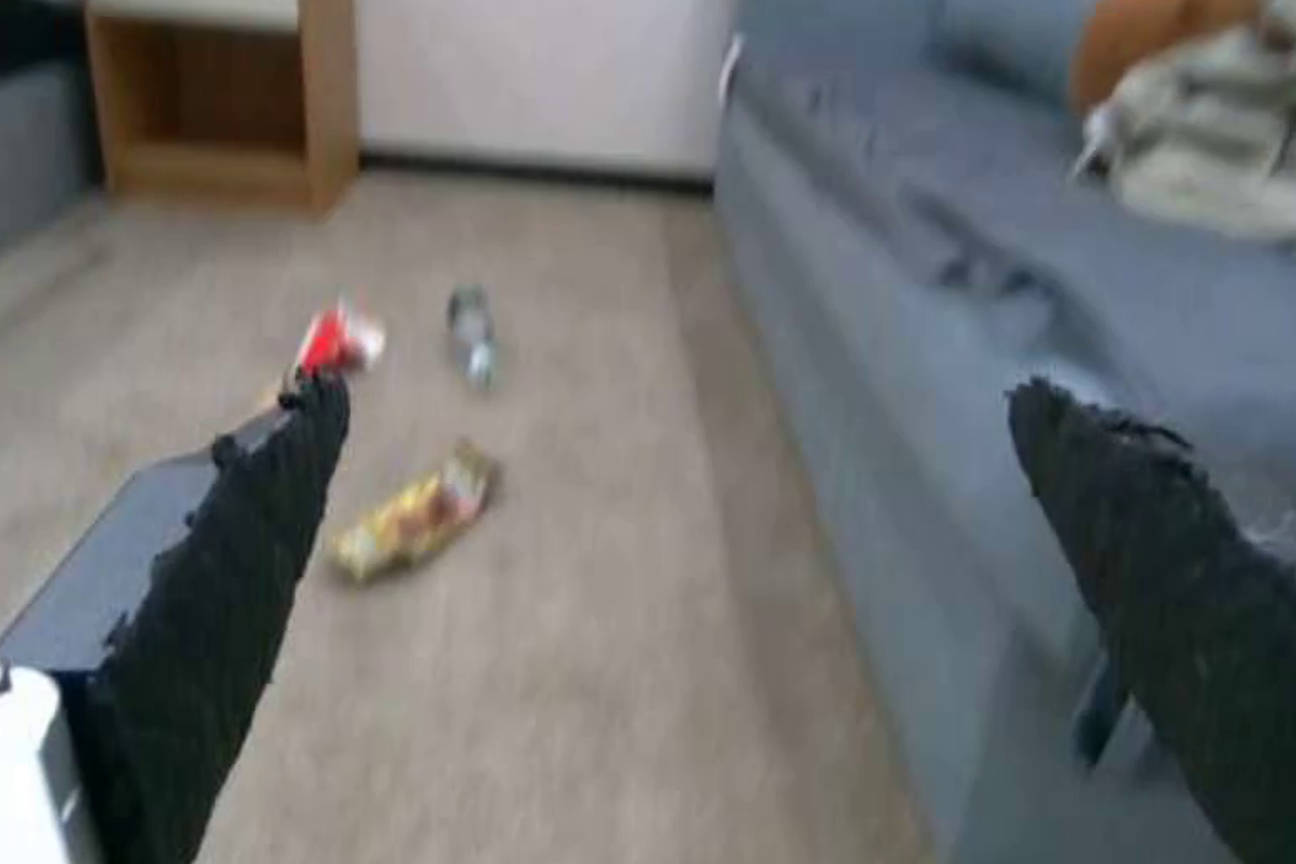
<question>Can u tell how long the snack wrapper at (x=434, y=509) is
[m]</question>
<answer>about 0.203 metres</answer>
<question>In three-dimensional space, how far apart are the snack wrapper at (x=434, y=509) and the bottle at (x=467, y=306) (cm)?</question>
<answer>about 36.1 centimetres</answer>
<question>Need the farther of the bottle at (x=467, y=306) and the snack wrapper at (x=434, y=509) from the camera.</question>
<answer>the bottle</answer>
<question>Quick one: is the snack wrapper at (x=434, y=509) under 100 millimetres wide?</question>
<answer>yes</answer>
